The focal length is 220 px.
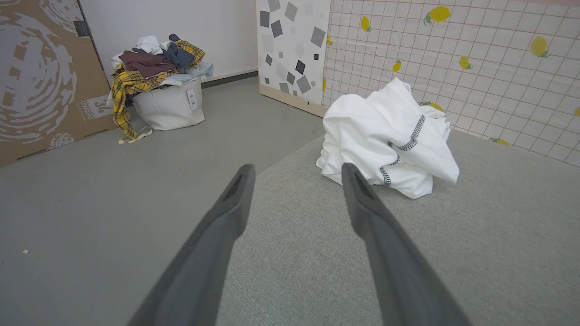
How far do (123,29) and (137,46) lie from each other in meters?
0.421

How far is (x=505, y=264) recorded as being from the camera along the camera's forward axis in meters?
0.208

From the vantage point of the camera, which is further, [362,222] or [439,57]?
[439,57]

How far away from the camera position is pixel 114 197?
820mm

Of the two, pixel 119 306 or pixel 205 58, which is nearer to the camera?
pixel 119 306

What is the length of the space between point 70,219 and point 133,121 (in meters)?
0.716

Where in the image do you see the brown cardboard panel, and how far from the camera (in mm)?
(40, 77), 910 mm

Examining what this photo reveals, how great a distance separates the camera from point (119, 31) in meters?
1.242

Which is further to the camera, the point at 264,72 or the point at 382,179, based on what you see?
the point at 264,72

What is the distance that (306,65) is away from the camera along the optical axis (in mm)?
1266

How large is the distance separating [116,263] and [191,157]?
515 millimetres

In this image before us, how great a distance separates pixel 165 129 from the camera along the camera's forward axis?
1.214 meters

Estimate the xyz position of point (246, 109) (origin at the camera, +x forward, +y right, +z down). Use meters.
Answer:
(1.481, -0.277, -0.297)

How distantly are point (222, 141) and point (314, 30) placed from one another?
29.39 inches

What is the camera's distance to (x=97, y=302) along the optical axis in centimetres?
52.7

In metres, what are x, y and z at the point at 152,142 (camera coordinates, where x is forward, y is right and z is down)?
(1.136, -0.701, -0.058)

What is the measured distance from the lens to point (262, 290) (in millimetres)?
210

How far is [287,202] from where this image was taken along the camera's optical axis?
0.299 meters
